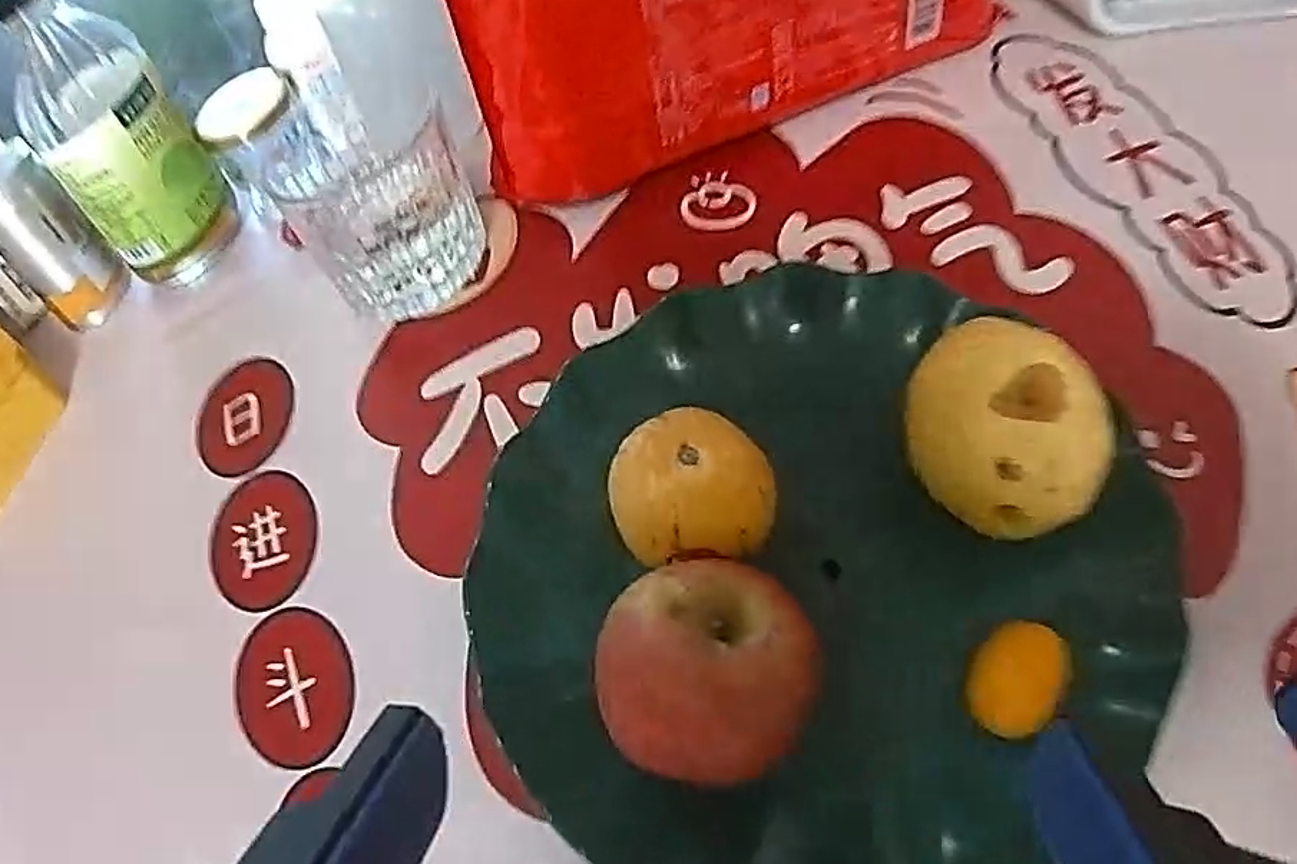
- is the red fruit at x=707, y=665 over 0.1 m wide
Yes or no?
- no
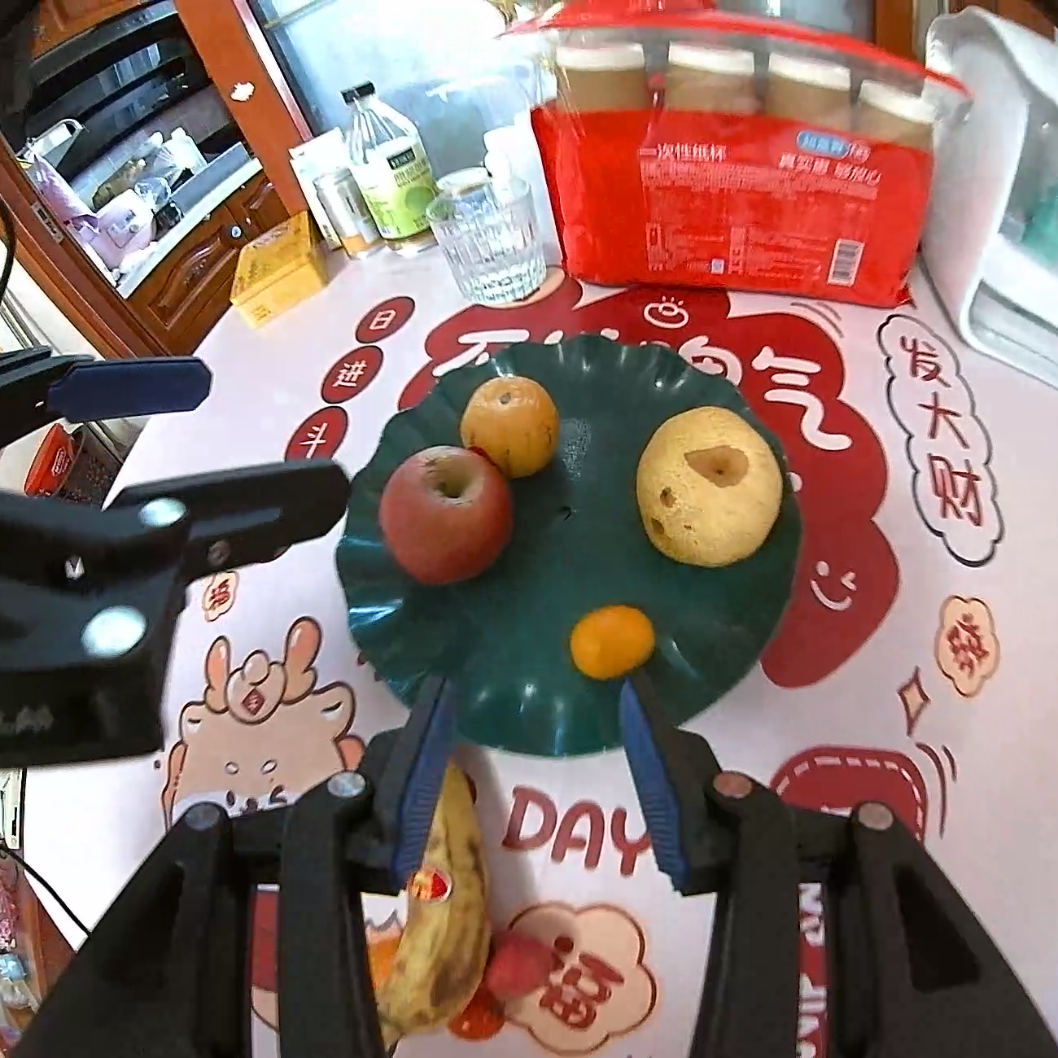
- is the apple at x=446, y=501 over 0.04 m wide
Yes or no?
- yes
